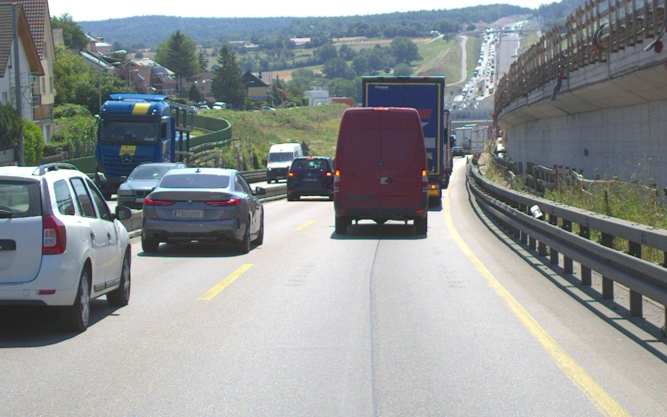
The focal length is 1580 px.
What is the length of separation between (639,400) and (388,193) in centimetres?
2135

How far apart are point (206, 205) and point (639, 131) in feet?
73.9

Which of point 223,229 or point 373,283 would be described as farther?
point 223,229

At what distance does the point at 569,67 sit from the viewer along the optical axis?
53263mm

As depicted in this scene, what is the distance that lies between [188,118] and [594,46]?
20.5 meters

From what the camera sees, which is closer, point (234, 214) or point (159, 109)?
point (234, 214)

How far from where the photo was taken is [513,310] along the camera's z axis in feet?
56.0

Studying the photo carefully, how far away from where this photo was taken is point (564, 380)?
11.6 metres

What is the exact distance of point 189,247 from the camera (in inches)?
1111

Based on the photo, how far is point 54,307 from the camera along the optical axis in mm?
13340

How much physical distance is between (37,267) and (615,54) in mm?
29526

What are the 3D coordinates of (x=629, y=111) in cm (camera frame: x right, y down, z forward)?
(884, -287, 4711)

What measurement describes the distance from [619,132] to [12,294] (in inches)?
1511

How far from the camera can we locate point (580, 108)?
192ft

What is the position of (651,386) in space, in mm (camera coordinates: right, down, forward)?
(2276, 1265, 11316)

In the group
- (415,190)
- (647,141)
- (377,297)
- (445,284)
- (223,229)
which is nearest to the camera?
(377,297)

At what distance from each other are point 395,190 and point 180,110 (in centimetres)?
2864

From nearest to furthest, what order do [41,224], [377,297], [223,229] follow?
[41,224]
[377,297]
[223,229]

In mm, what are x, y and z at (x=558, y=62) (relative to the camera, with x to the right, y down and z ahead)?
(8208, -5267, 57507)

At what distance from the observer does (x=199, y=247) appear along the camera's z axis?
92.3 feet

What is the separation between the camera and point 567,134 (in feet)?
232

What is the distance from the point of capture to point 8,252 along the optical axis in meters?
13.2

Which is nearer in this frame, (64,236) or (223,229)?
(64,236)
